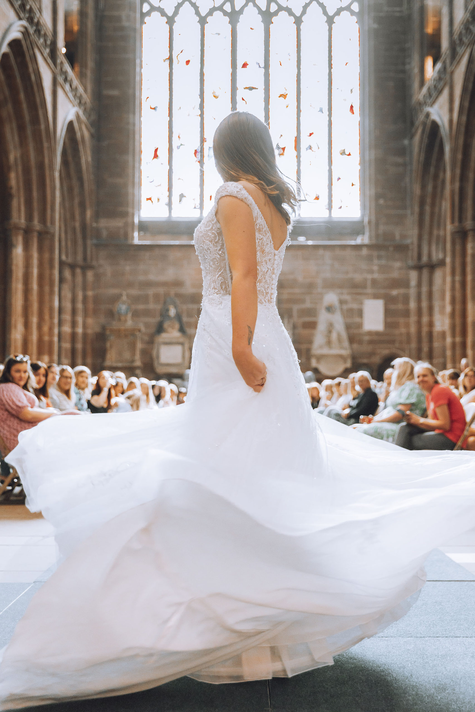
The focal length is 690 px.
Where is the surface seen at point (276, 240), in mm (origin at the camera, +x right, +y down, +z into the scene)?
(115, -343, 2045)

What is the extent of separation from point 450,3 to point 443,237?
16.8 ft

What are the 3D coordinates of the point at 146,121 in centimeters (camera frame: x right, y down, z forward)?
(-229, -590, 1744)

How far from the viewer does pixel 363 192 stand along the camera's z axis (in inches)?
682

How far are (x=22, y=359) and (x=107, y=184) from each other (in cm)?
1206

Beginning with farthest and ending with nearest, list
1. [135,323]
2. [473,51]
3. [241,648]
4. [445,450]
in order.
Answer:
[135,323] → [473,51] → [445,450] → [241,648]

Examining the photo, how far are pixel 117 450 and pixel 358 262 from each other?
15376 mm

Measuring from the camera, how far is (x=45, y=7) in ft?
41.9

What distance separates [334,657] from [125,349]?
14.3 meters

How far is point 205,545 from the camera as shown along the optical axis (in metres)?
1.72

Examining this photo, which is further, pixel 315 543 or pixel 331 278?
pixel 331 278

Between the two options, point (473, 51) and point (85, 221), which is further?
point (85, 221)

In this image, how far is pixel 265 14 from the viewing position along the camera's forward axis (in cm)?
1733

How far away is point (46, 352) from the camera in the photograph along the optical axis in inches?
527

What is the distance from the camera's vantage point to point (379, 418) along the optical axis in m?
6.55

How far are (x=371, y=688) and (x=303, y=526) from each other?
23.9 inches

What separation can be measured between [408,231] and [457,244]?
326cm

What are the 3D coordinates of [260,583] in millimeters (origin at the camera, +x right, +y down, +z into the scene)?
(55, 555, 1690)

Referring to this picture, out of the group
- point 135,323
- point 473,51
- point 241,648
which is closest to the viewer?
point 241,648

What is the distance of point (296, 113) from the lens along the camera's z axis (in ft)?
56.4

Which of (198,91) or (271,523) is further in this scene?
(198,91)

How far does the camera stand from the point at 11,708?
5.62 feet

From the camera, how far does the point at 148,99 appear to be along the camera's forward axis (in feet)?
57.2
